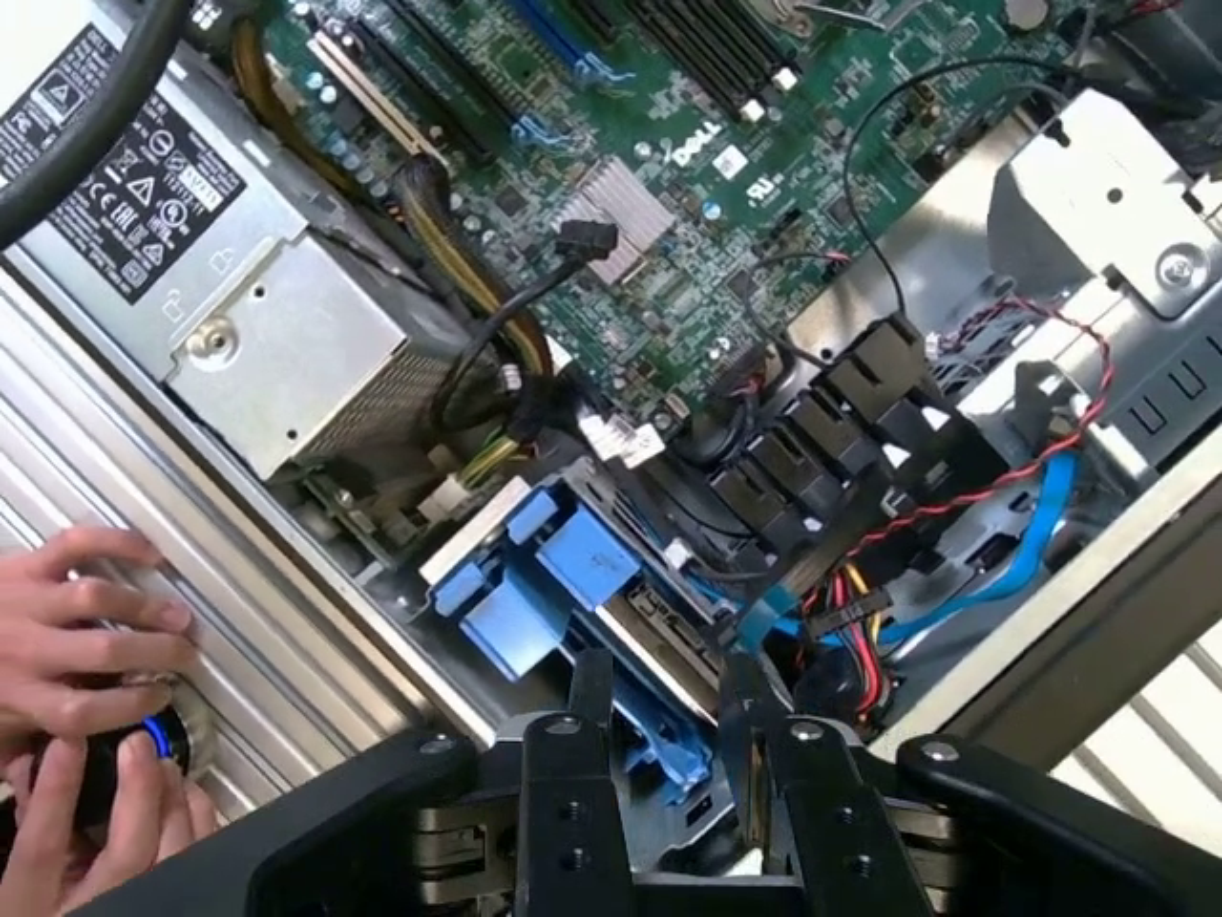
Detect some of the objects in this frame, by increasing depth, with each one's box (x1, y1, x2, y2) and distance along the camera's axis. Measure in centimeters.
black cable connector: [804, 588, 892, 642]; 19.7 cm
metal power supply: [0, 0, 466, 480]; 22.0 cm
blue flat cable: [773, 453, 1079, 646]; 23.6 cm
black cable connector: [556, 220, 619, 264]; 30.5 cm
silver heatsink: [554, 157, 676, 285]; 35.3 cm
green motherboard: [265, 0, 1071, 432]; 35.9 cm

